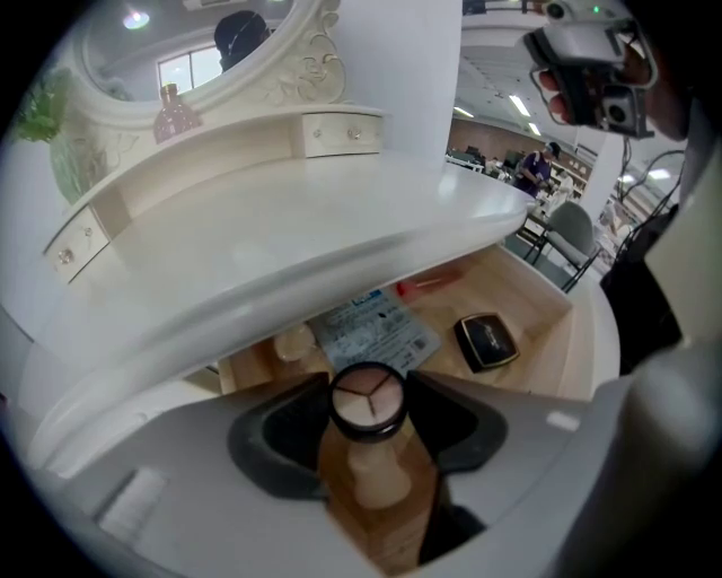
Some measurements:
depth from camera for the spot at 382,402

About 8 centimeters.

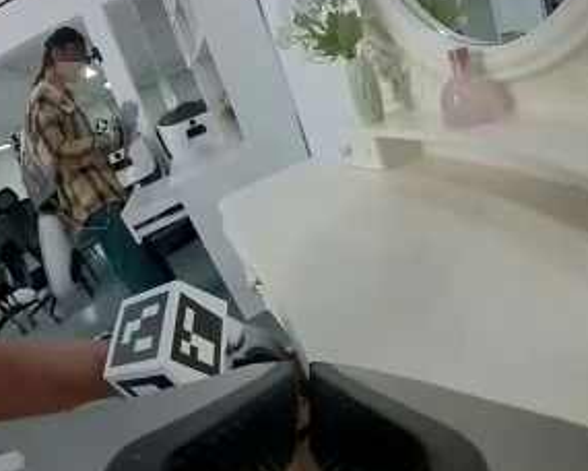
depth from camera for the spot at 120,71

About 281 centimeters.

